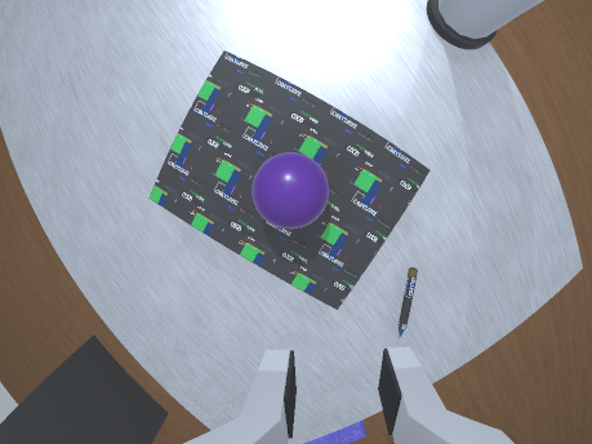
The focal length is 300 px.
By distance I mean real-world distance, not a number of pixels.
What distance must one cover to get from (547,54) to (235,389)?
1833mm

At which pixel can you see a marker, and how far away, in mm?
(406, 300), 328 mm

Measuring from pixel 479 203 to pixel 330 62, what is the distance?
23.7 cm

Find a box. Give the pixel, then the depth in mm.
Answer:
(265, 127), 238 mm

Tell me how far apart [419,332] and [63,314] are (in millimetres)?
2150

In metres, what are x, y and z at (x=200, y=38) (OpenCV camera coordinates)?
(-0.117, -0.219, 0.296)

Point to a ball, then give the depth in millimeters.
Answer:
[290,190], 190 millimeters

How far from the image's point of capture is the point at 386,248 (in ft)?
1.076

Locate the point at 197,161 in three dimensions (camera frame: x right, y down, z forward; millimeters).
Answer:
(-87, -53, 249)

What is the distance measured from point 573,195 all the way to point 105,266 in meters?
1.884

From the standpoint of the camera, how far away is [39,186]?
358 millimetres

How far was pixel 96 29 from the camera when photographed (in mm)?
300

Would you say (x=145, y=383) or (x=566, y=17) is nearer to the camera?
(x=566, y=17)

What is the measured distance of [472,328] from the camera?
1.114 ft

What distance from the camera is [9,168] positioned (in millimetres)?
1341

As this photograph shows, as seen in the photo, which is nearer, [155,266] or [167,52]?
[167,52]

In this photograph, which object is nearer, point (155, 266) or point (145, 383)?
point (155, 266)

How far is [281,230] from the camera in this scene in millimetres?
255

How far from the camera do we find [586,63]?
2.941ft

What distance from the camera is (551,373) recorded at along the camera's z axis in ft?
4.245
